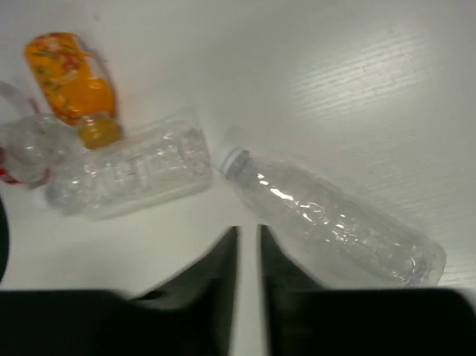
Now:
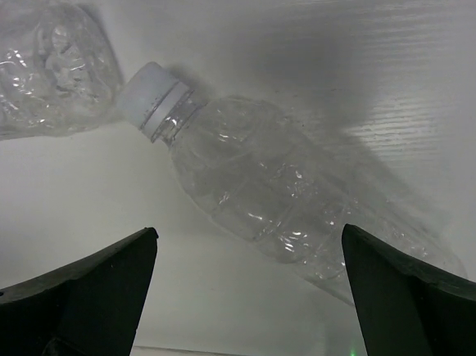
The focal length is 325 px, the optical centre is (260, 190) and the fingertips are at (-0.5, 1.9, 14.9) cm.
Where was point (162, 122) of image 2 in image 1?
[232, 165]
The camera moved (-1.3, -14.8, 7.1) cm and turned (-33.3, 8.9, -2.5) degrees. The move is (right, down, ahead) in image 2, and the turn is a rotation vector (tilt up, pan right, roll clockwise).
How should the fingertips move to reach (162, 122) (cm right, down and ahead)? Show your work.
Match in image 1: (232, 165)
Lens distortion: small
Corrected for the turn = (232, 165) rotated by (33.3, -8.9, 2.5) degrees = (170, -69)
Parallax in y = -69 - 122 = -191 px
Pixels from centre = -69 - 190 = -259 px
Depth = (focal length × move down - pixels from centre × move ahead) / parallax = (325 × (-14.8) - (-259) × 7.1) / (-191) = (-4810 - (-1838.9)) / (-191) = -2971.1 / (-191) = 15.6 cm
Right of the camera = (x - centre x) × depth / focal length = (162 - 260) × 15.6 / 325 = -4.7 cm
Down from the camera = (y - centre y) × depth / focal length = (122 - 190) × 15.6 / 325 = -3.3 cm
Offset = (right, down, depth) - fingertips = (-4.7, -3.3, 15.6) - (-0.5, 1.9, 14.9) = (-4.2, -5.2, 0.7) cm
If I closed now, would that point be between the fingertips? no
